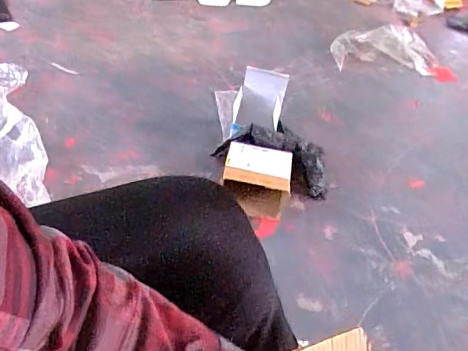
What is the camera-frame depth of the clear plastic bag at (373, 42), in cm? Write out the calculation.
Edge pixels: (329, 48), (433, 54)
Real size parallel to the image plane ~ 30.9 cm
Size in the image = sqrt((433 - 329)**2 + (54 - 48)**2) = 104 px
Focal length ~ 450 px
Depth = focal length * real size / size in the image = 450 * 30.9 / 104 = 133.7 cm
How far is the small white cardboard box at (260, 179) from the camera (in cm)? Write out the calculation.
Edge pixels: (256, 146), (256, 217)
Real size parallel to the image plane ~ 14.8 cm
Size in the image = 217 - 146 = 71 px
Depth = focal length * real size / size in the image = 450 * 14.8 / 71 = 93.8 cm
